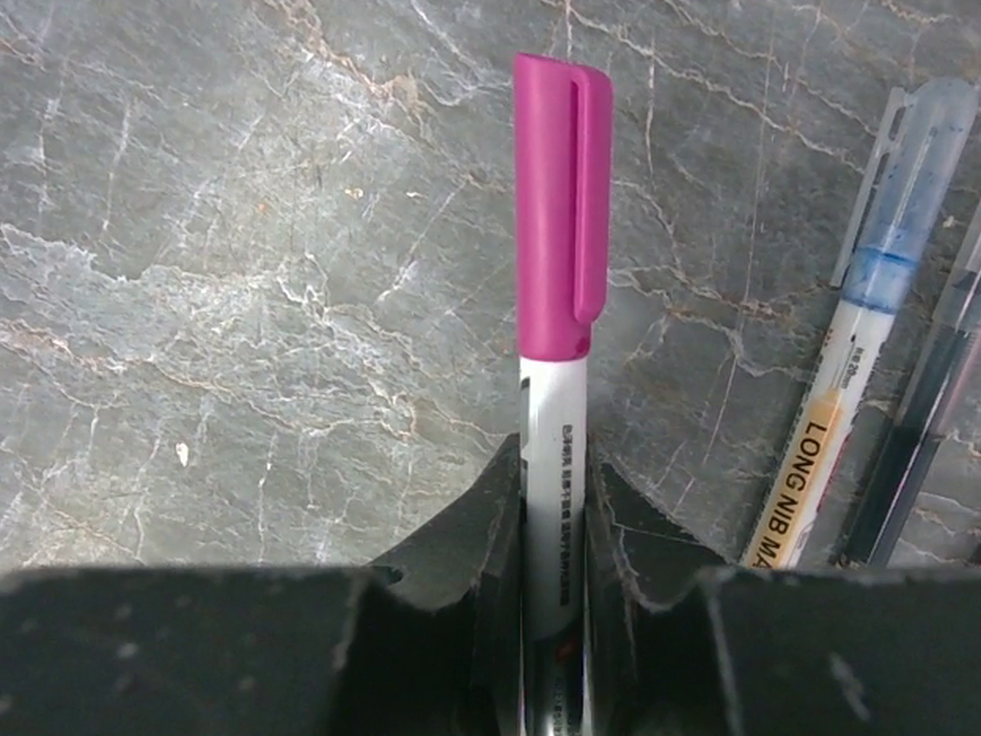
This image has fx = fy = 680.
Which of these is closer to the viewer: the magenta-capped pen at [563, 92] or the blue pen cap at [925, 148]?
the magenta-capped pen
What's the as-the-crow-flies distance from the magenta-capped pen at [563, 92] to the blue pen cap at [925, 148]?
7.8 centimeters
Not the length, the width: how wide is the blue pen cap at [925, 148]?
1.5 centimeters
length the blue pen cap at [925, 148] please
4.3 centimeters
